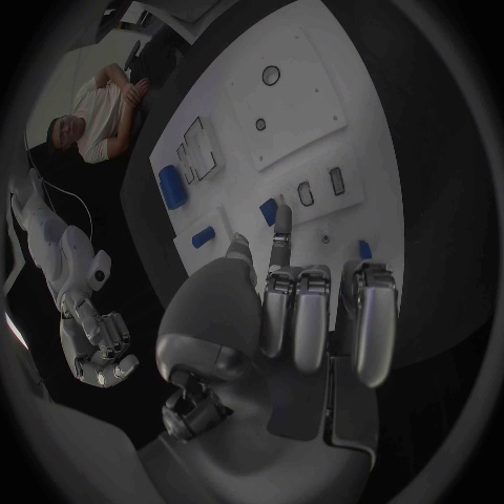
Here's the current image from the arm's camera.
What's the overall length of the blue cylinder at (170, 183), in cm?

6.1

What depth does the camera see the blue cylinder at (170, 183) at, in cm?

20.4

